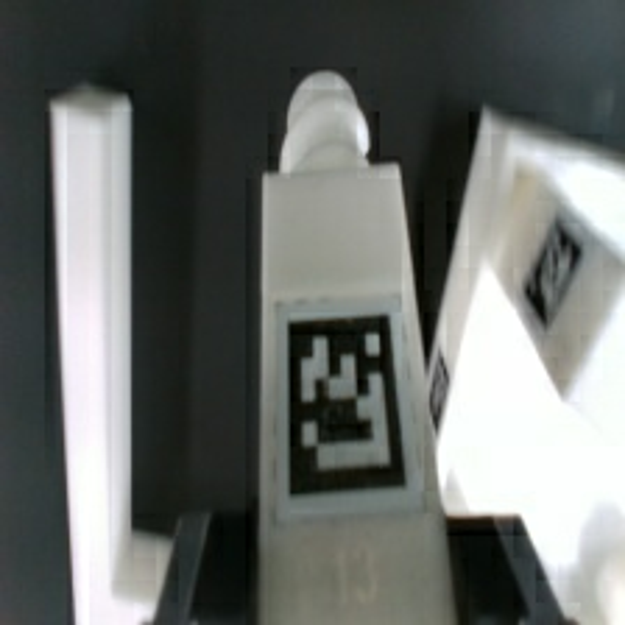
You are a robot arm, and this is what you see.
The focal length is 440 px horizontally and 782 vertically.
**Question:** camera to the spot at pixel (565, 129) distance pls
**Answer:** ~21.2 centimetres.

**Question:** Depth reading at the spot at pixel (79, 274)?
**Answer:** ~20.0 centimetres.

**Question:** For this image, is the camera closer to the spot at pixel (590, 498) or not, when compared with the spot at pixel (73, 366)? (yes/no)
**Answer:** No.

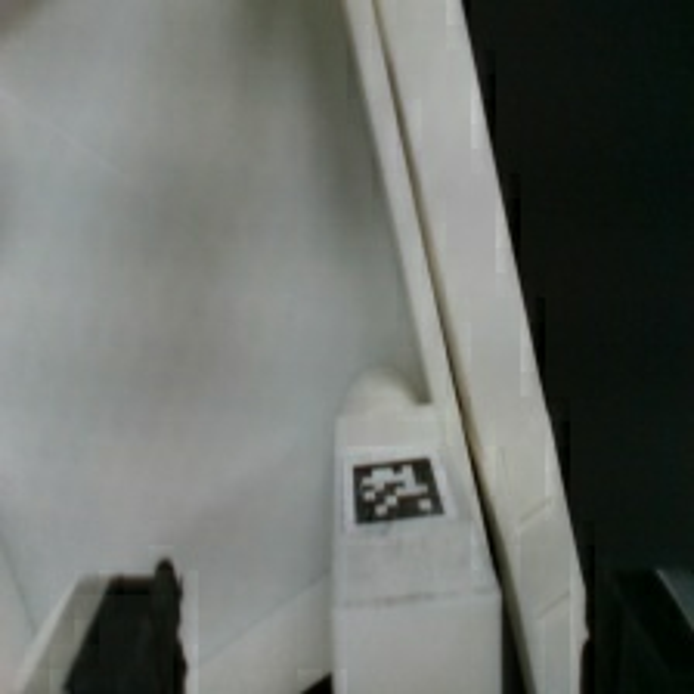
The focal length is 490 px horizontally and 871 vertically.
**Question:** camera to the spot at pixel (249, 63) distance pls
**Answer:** ~15.4 centimetres.

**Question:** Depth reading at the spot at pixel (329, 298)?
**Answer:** ~16.6 centimetres.

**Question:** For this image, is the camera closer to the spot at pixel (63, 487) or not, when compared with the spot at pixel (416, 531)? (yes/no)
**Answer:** No.

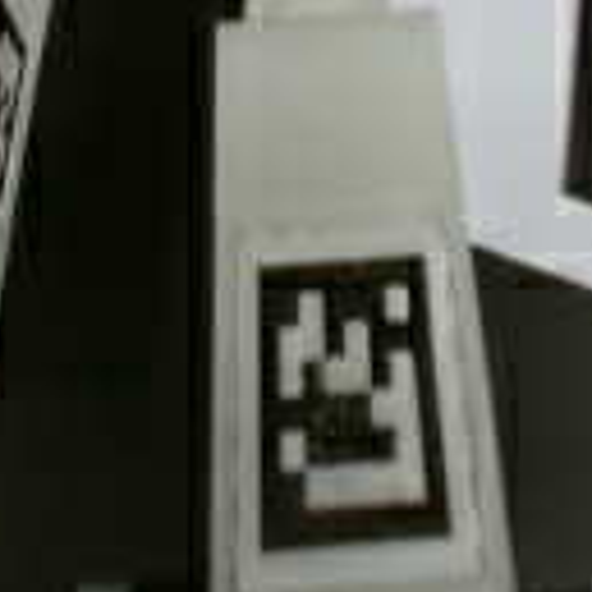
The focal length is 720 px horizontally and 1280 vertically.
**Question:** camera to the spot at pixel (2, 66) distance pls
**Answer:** ~14.5 centimetres.

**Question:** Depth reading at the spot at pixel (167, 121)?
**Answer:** ~16.3 centimetres.

